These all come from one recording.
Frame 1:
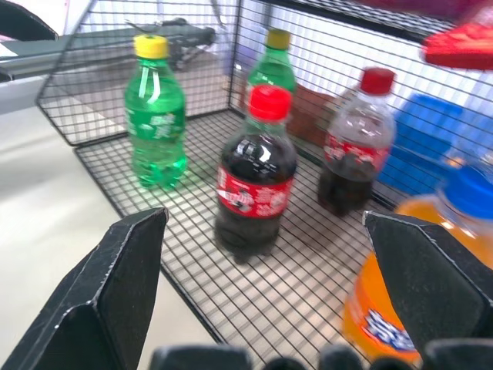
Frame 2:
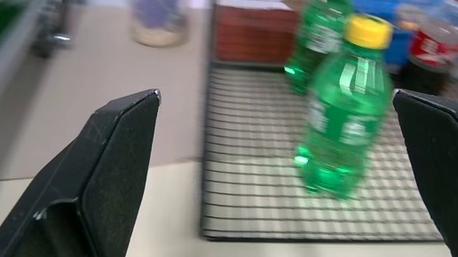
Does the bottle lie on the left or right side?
Right
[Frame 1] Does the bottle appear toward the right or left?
Left
